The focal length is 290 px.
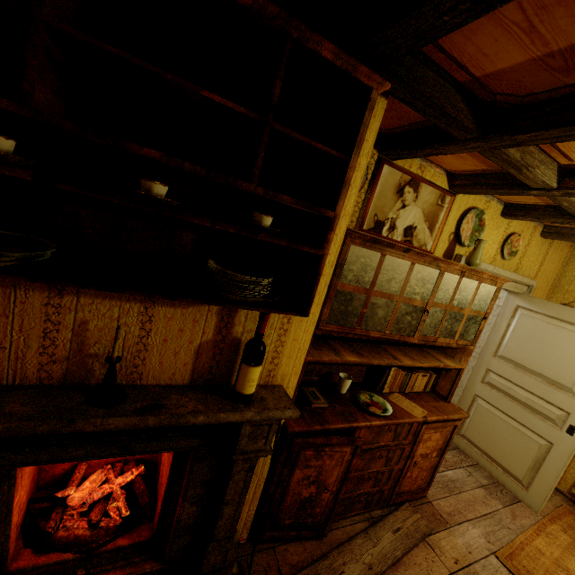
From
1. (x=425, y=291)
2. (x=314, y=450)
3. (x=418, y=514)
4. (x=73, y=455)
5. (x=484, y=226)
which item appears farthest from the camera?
(x=484, y=226)

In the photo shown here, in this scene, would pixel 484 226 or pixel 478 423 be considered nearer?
pixel 484 226

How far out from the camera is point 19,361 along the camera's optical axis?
111cm

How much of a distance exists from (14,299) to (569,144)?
265 centimetres

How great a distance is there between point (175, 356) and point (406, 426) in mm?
1941

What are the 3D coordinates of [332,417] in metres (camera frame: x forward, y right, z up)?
(1.99, 0.31, -0.90)

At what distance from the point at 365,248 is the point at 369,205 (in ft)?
2.04

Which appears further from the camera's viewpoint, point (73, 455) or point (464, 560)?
point (464, 560)

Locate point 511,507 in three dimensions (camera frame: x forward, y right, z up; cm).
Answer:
(300, 234, -229)

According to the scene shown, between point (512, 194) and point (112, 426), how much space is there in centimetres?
287

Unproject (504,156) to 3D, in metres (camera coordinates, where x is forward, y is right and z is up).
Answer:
(1.61, 1.22, 0.73)

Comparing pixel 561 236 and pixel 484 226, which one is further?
pixel 561 236

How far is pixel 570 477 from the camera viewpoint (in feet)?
11.1

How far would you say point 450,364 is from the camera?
2.56 meters

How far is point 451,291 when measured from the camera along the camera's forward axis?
7.33ft

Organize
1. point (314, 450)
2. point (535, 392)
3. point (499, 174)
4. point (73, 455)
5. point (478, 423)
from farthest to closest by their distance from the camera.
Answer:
point (478, 423), point (535, 392), point (499, 174), point (314, 450), point (73, 455)

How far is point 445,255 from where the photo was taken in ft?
9.04

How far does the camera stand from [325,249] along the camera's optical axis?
3.84 feet

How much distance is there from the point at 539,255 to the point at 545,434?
1980 millimetres

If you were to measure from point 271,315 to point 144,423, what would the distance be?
73 centimetres

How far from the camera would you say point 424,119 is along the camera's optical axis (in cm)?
170

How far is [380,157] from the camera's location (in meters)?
2.13

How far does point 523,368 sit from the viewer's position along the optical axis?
3.26m
